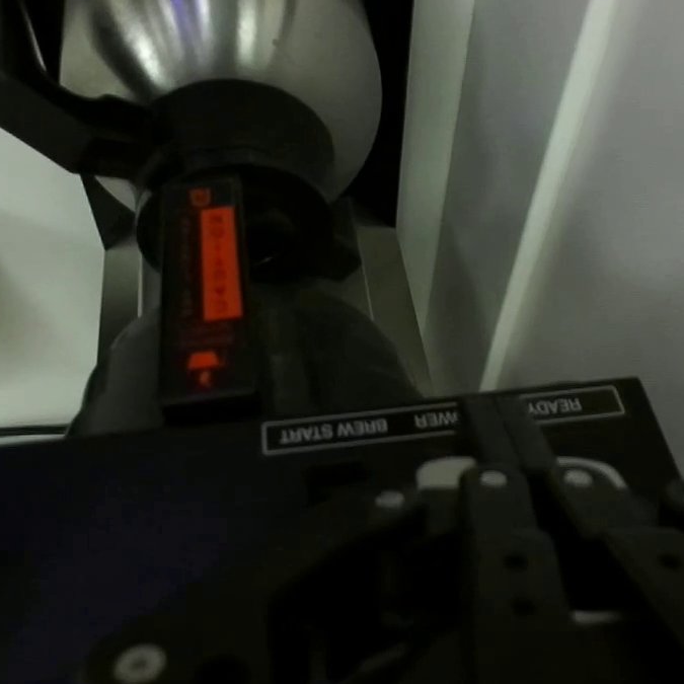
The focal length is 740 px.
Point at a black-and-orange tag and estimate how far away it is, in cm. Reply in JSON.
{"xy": [212, 293], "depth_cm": 20.2}
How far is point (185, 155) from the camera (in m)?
0.319
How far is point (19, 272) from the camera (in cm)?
60.7
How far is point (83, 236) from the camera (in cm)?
58.5
